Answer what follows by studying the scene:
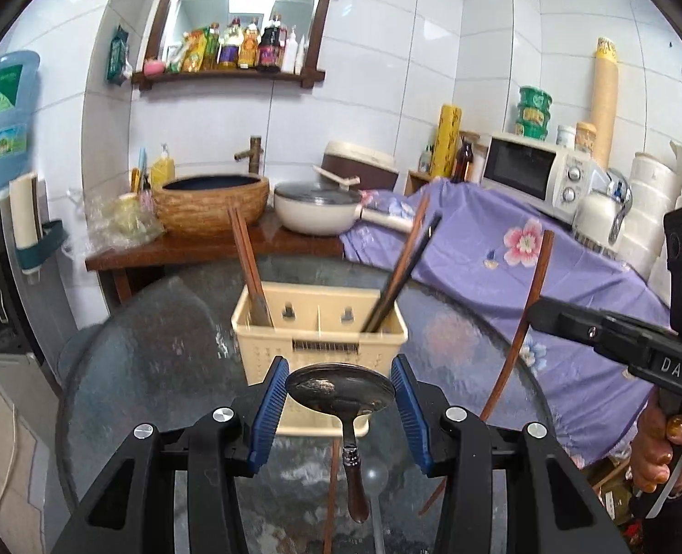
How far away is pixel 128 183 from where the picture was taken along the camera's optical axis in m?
0.860

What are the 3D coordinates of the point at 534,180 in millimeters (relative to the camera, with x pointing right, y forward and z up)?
(675, 774, 345)

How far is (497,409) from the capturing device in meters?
0.336

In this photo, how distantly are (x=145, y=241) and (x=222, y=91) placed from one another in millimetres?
659

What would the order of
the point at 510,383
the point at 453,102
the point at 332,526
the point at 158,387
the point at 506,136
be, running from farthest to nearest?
the point at 453,102 → the point at 506,136 → the point at 510,383 → the point at 158,387 → the point at 332,526

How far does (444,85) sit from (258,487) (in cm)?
162.8

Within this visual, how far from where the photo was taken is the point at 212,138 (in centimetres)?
93.8

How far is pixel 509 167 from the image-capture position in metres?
0.868

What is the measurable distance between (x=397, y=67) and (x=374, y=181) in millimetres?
633

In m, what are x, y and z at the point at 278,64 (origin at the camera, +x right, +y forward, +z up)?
(-0.229, 0.797, 0.783)

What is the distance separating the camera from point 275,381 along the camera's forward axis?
102mm

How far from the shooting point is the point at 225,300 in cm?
50.4

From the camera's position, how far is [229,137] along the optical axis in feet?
3.161

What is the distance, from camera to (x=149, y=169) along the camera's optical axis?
87.7 cm

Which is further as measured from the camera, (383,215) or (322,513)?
(383,215)

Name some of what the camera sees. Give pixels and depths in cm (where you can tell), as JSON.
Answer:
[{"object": "metal ladle", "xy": [339, 390], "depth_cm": 10.8}, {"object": "clear-looking spoon", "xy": [376, 479]}, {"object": "slanted stick", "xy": [523, 319], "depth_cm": 13.5}, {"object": "beige utensil caddy", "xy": [319, 333]}, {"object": "glass table", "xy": [158, 347]}]

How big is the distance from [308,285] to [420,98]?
1.139m

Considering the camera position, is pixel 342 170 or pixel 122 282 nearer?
pixel 122 282
